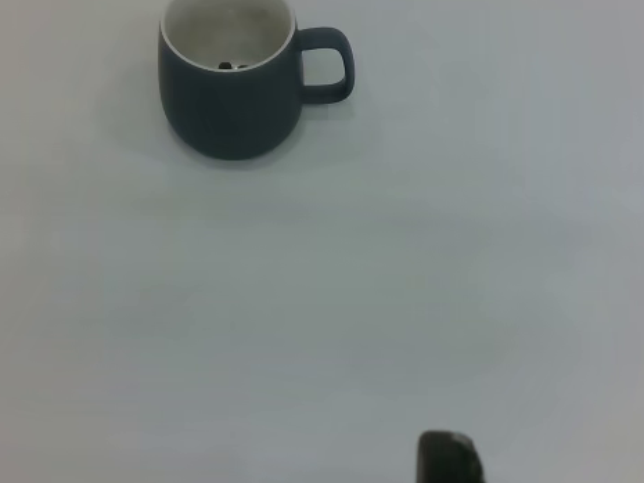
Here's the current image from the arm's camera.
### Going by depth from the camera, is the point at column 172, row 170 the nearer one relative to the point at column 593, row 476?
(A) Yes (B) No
B

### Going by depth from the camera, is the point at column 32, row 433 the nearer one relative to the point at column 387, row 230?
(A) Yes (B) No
A

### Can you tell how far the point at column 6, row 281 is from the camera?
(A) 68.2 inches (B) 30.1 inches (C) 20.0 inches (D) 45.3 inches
C

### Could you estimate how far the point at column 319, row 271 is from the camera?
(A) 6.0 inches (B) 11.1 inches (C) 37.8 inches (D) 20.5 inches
D

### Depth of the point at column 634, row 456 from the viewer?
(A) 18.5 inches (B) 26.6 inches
A

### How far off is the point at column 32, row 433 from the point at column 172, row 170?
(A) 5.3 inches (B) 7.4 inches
B

